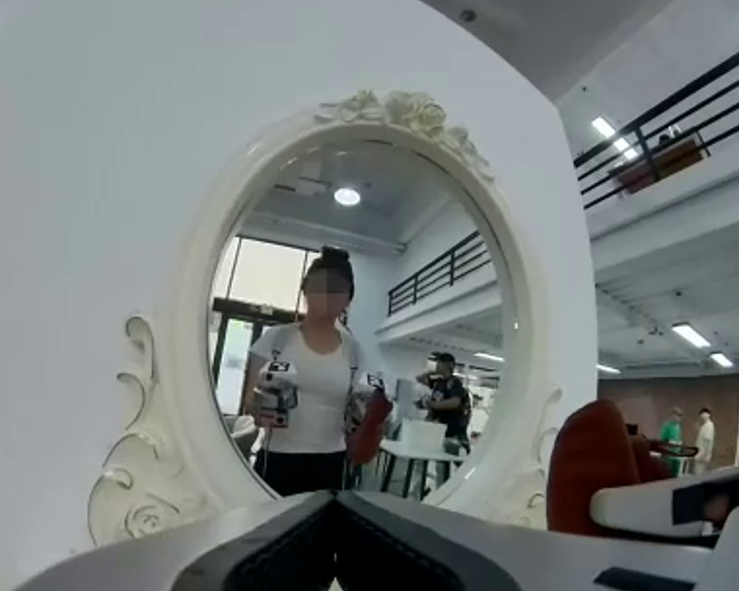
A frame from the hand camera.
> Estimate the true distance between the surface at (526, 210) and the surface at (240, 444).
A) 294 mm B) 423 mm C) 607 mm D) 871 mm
C) 607 mm
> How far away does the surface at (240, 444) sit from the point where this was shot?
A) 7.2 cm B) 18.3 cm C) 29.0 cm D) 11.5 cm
C) 29.0 cm
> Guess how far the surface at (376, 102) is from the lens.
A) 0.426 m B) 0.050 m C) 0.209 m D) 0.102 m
A) 0.426 m
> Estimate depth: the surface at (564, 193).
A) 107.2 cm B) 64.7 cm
B) 64.7 cm
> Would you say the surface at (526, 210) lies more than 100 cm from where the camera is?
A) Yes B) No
B) No
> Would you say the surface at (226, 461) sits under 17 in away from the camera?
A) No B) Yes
B) Yes
